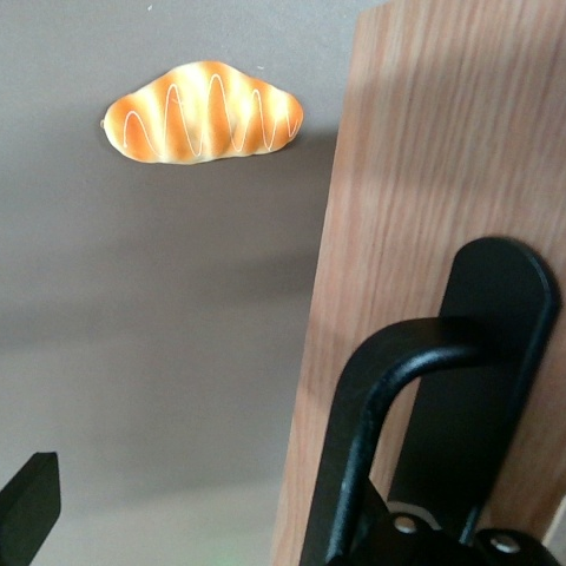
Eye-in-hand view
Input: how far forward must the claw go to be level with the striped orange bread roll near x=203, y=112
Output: Estimated 5.9 in.
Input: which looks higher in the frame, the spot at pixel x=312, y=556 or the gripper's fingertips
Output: The gripper's fingertips are higher in the frame.
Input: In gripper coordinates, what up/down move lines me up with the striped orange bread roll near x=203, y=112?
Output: You'd move 5.6 in up.
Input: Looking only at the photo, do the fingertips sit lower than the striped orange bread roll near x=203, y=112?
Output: Yes.
